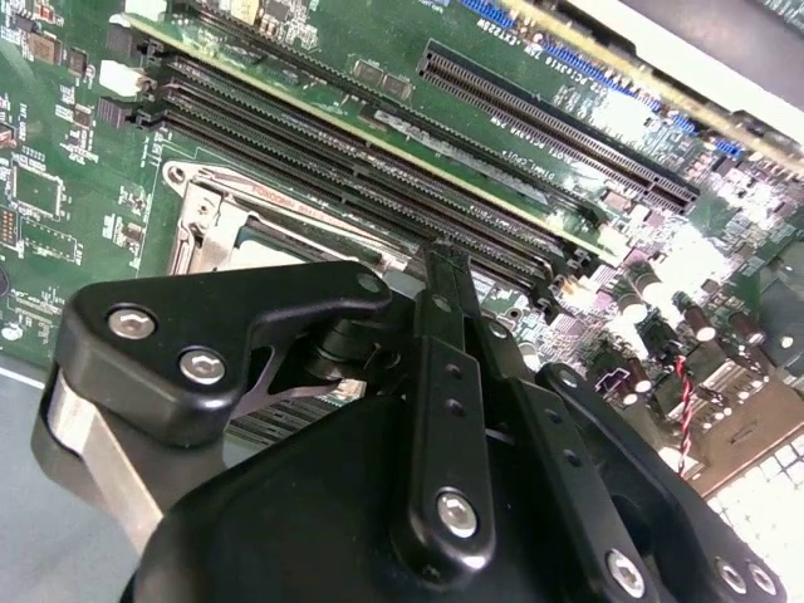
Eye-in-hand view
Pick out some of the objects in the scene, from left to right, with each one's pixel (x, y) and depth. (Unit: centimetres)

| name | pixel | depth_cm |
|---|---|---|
| black expansion slot | [202, 81] | 14.6 |
| black expansion slot | [248, 37] | 13.4 |
| black memory slot | [302, 173] | 15.5 |
| green motherboard | [406, 123] | 13.9 |
| black expansion slot | [521, 109] | 13.4 |
| cylindrical capacitor | [529, 353] | 18.3 |
| cylindrical capacitor | [623, 391] | 18.5 |
| cylindrical capacitor | [631, 307] | 16.8 |
| cylindrical capacitor | [638, 381] | 17.9 |
| cylindrical capacitor | [646, 283] | 16.5 |
| cylindrical capacitor | [694, 315] | 17.2 |
| cylindrical capacitor | [743, 325] | 17.0 |

